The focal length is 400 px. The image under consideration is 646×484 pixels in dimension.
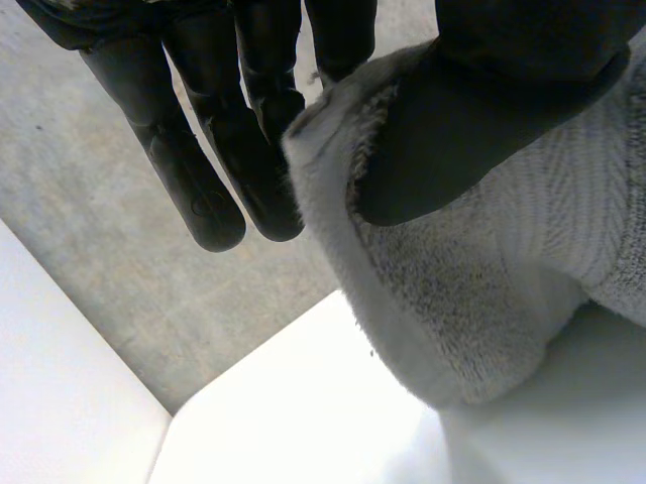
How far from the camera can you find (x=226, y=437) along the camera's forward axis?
1.507 feet

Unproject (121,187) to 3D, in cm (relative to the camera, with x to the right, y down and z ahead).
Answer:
(-31.2, -9.0, 60.7)

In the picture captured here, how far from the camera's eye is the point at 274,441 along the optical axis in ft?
1.285

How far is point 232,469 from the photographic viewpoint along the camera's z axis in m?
0.391

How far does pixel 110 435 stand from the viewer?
1.596 feet

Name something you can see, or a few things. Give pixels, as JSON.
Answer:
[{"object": "grey towel", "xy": [485, 301]}]

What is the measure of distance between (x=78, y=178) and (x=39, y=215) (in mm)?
79

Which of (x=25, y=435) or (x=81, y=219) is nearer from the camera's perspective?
(x=25, y=435)

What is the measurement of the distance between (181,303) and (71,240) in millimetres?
190

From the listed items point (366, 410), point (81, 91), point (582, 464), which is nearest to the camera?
point (582, 464)

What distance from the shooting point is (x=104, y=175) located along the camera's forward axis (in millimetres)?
601

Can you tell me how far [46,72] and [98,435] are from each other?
510mm

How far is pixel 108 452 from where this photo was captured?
46.4cm

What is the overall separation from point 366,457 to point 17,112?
65.5cm

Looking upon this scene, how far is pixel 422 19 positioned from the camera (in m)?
0.664

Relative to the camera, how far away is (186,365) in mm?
652

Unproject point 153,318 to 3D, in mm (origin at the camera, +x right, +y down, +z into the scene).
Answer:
(-274, 117, 635)

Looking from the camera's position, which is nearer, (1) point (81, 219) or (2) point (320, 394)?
(2) point (320, 394)
